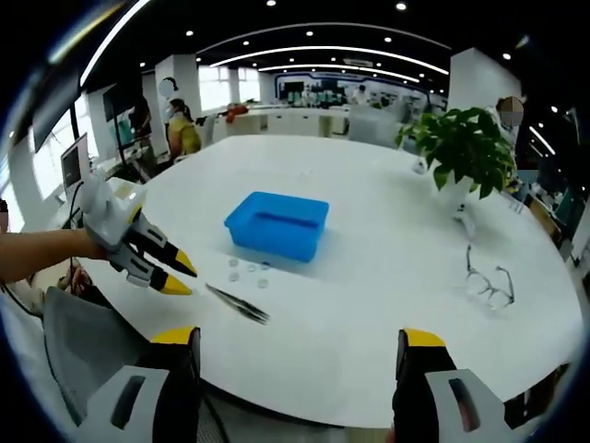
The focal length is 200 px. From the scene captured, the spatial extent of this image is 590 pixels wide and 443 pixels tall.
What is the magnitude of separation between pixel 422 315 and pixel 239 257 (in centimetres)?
32.8

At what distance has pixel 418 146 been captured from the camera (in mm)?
467

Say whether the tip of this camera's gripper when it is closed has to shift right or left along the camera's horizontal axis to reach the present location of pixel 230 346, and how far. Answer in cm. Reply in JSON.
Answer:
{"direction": "left", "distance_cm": 9.4}

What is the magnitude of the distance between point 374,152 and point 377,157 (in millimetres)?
78

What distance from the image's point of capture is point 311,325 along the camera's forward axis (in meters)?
0.245

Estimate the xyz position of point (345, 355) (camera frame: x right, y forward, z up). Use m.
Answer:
(0.060, 0.209, -0.154)

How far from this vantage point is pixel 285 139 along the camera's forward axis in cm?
98.4

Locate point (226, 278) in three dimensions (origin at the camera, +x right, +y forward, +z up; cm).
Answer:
(-11.9, 30.4, -7.2)

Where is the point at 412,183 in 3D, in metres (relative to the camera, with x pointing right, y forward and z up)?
(0.411, 0.595, 0.185)

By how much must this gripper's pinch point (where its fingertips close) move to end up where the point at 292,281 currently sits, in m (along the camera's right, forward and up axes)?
(-0.012, 0.177, -0.011)

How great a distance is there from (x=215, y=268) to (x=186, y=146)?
1811 millimetres

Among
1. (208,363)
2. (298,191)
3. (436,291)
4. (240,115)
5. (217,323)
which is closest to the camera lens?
(208,363)

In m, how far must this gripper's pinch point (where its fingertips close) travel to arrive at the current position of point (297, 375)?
0.126

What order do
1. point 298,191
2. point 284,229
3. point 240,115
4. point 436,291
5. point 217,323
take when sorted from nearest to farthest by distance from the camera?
point 217,323
point 436,291
point 284,229
point 298,191
point 240,115

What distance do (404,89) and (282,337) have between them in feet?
18.679

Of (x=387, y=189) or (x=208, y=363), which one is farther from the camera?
(x=387, y=189)

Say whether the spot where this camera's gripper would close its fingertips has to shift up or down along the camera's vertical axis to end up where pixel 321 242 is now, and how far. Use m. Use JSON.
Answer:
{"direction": "up", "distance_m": 0.048}

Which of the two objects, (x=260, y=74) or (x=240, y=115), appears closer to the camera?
(x=240, y=115)

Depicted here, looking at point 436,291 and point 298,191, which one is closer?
point 436,291

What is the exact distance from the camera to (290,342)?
22.6cm

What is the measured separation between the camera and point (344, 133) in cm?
429.4

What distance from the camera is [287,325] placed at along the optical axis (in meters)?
0.245

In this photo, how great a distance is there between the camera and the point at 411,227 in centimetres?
40.5

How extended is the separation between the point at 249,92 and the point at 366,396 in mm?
6900

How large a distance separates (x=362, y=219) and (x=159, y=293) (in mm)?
442

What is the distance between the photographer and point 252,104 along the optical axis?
14.307 feet

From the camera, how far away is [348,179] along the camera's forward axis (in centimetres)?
58.5
